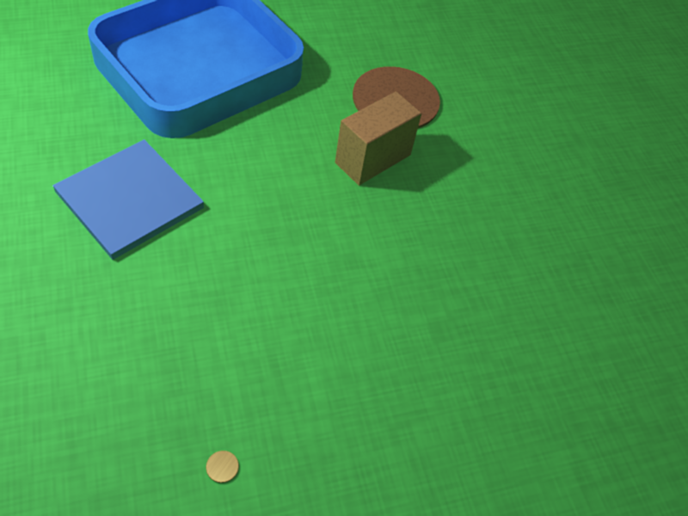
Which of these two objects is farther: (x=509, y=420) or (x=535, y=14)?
(x=535, y=14)

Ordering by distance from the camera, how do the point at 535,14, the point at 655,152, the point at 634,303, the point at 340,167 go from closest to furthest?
1. the point at 634,303
2. the point at 340,167
3. the point at 655,152
4. the point at 535,14

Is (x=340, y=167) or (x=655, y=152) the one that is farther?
(x=655, y=152)

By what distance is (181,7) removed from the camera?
74.6 cm

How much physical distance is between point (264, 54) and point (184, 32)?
86 millimetres

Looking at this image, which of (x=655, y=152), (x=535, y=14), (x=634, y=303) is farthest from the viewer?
(x=535, y=14)

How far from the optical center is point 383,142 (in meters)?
0.628

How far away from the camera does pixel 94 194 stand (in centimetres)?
60.7

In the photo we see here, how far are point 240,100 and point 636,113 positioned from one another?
407 mm

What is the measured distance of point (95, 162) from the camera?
2.093 ft

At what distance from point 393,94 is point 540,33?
0.861 ft

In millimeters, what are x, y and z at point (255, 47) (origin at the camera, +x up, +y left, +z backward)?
(215, 90, -742)

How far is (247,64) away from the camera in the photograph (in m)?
0.726

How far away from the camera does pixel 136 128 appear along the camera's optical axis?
2.185 feet

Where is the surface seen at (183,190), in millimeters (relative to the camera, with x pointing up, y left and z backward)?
(58, 137, -620)

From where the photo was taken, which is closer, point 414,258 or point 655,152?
point 414,258

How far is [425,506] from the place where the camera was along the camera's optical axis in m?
0.498

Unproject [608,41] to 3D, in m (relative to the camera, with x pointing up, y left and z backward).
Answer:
(0.243, -0.297, -0.817)

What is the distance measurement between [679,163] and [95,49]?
0.575 m

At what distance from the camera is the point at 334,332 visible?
22.34 inches

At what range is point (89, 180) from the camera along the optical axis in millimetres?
616

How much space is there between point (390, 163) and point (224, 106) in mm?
162

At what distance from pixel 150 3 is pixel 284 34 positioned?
0.446ft
